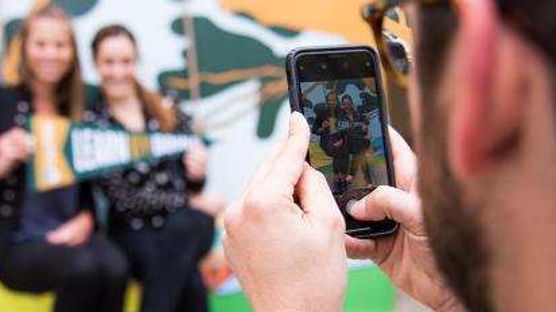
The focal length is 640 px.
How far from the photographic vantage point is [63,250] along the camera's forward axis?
6.90 feet

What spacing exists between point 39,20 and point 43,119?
1.25 feet

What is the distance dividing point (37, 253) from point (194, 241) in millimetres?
557

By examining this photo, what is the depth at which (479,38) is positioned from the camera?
0.51 meters

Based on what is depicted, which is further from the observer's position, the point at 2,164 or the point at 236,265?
the point at 2,164

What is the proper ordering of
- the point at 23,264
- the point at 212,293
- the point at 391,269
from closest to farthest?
the point at 391,269
the point at 23,264
the point at 212,293

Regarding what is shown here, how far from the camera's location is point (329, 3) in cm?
291

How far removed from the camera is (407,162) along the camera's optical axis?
1.04m

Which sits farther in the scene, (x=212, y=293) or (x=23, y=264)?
(x=212, y=293)

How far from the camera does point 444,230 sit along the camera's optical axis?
648mm

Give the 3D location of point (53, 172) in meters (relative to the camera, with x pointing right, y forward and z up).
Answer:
(-0.78, 2.15, -0.06)

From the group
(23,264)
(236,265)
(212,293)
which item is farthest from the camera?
(212,293)

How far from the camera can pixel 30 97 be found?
2.26 m

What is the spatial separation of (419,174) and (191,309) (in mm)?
1762

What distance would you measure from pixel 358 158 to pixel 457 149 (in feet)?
1.36

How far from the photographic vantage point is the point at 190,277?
232cm

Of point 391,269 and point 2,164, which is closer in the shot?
point 391,269

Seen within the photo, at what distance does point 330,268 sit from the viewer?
31.7 inches

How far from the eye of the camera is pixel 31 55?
7.40 ft

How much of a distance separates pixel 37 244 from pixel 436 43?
6.08 feet

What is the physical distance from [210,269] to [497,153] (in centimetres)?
232

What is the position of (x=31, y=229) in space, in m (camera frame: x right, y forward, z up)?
(-0.87, 2.19, -0.26)

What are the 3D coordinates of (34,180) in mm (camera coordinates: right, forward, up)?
(-834, 2123, -86)
